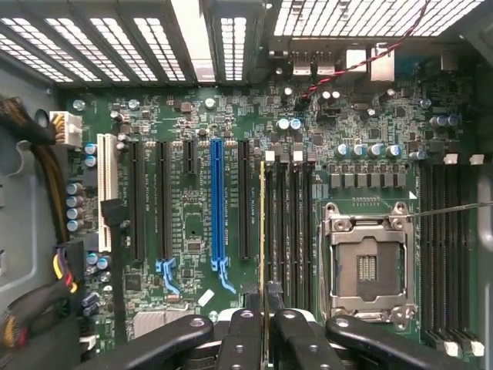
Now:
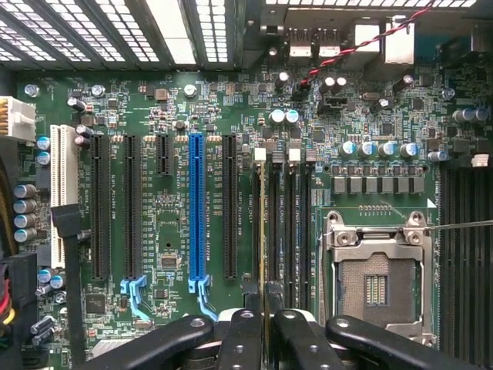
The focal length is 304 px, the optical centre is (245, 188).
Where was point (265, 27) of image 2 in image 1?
[273, 52]
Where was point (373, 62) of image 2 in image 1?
[361, 79]
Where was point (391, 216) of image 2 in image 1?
[379, 206]
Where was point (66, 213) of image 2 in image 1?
[111, 206]
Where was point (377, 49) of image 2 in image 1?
[364, 70]
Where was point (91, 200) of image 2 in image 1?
[129, 196]
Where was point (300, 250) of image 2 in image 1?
[303, 235]
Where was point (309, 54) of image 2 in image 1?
[309, 73]
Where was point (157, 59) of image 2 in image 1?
[184, 78]
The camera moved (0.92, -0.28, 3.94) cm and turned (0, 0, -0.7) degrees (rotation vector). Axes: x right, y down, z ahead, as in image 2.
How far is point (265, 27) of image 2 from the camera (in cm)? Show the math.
Same point in image 1: (273, 52)
Lens distortion: small
With the camera's turn undone = (273, 52) rotated by (0, 0, 0.7) degrees = (275, 52)
Shift in y = 52 − 27 = 25 px
Pixels from centre = 52 − 188 = -136 px
Depth = (focal length × move down − pixels from centre × move ahead) / shift = (304 × (-0.28) − (-136) × 3.94) / 25 = (-85.12 − (-535.84)) / 25 = 450.72 / 25 = 18.0 cm
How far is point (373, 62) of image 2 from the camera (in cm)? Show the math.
Same point in image 1: (361, 79)
Lens distortion: small
With the camera's turn undone = (361, 79) rotated by (0, 0, 0.7) degrees = (362, 80)
Shift in y = 80 − 62 = 18 px
Pixels from centre = 80 − 188 = -108 px
Depth = (focal length × move down − pixels from centre × move ahead) / shift = (304 × (-0.28) − (-108) × 3.94) / 18 = (-85.12 − (-425.52)) / 18 = 340.4 / 18 = 18.9 cm
